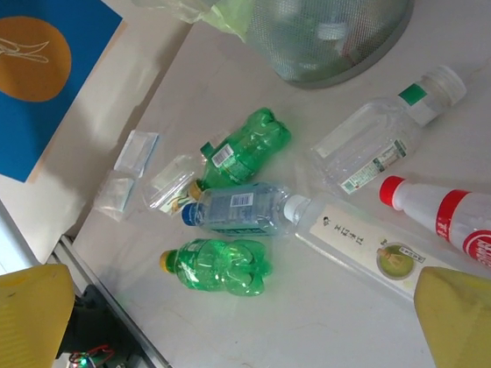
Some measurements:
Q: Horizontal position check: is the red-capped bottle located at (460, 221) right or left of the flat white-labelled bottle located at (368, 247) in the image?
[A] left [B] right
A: B
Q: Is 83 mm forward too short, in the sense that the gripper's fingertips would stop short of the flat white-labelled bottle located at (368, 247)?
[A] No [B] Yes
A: B
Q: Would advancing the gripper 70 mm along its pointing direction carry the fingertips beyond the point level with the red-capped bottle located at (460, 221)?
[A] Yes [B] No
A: B
